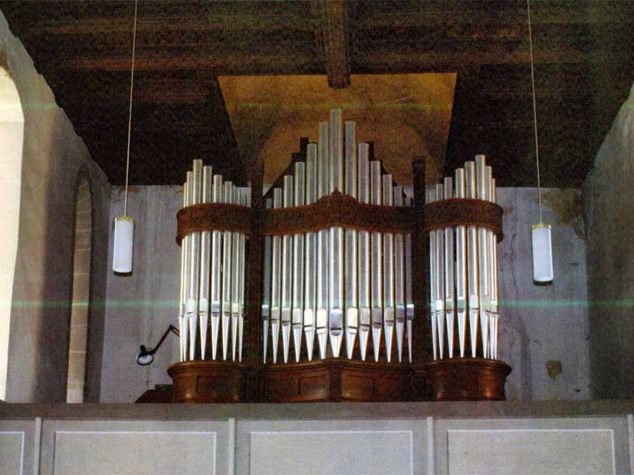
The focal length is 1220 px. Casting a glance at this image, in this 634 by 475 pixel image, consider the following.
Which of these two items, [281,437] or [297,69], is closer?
[281,437]

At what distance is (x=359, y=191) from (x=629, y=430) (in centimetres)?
330

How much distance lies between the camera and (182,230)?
37.1ft

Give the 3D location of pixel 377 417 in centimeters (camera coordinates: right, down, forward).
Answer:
(49, 146, 989)

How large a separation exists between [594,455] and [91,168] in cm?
700

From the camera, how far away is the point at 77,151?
44.0 feet

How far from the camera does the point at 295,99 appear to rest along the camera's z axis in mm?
13567

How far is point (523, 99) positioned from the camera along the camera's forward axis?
1288 centimetres

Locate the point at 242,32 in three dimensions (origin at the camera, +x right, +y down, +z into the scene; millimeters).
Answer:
(-716, -1974, 11769)

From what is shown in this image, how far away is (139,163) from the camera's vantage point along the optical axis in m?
14.5

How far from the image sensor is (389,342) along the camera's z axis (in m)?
10.8

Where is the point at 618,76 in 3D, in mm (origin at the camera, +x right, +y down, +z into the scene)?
(2967, -1582, 11992)

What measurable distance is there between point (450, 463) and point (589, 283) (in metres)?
5.39

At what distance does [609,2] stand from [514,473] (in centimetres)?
437

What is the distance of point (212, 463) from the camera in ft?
32.2

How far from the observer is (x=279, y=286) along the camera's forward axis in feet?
36.3

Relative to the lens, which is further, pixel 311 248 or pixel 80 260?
pixel 80 260

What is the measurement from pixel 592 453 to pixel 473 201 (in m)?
2.62

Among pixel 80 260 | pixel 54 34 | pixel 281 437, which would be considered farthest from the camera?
pixel 80 260

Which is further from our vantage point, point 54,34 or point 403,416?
point 54,34

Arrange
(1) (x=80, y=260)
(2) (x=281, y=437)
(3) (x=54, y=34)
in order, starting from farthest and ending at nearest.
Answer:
(1) (x=80, y=260)
(3) (x=54, y=34)
(2) (x=281, y=437)

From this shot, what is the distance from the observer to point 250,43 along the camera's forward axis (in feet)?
39.3

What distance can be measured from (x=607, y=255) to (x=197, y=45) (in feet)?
16.6
